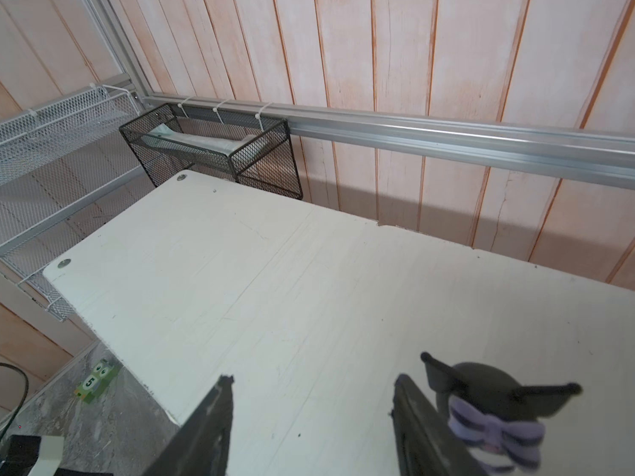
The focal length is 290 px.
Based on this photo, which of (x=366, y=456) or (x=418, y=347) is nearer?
(x=366, y=456)

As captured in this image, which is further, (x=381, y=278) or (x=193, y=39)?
(x=193, y=39)

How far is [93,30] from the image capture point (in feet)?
1.830

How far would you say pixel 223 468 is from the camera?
6.5 centimetres

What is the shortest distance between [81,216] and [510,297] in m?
0.779

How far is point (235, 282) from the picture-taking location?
245 millimetres

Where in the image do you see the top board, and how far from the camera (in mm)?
[278,265], 249 mm

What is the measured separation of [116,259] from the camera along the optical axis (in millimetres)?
299

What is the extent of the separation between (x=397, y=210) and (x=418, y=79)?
0.609 feet

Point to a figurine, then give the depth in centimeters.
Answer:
(495, 401), 11.0 centimeters

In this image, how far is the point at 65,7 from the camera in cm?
51.7

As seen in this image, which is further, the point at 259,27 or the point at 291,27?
the point at 259,27

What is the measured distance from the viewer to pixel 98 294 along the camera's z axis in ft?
0.874

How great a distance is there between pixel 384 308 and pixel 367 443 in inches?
2.98

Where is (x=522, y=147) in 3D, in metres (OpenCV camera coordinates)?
(0.191, -0.079, 0.265)

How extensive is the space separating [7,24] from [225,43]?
0.382 metres

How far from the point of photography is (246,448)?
0.160 m

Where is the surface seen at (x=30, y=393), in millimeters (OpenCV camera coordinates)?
(-640, 322, 641)

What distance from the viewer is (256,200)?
0.323 metres
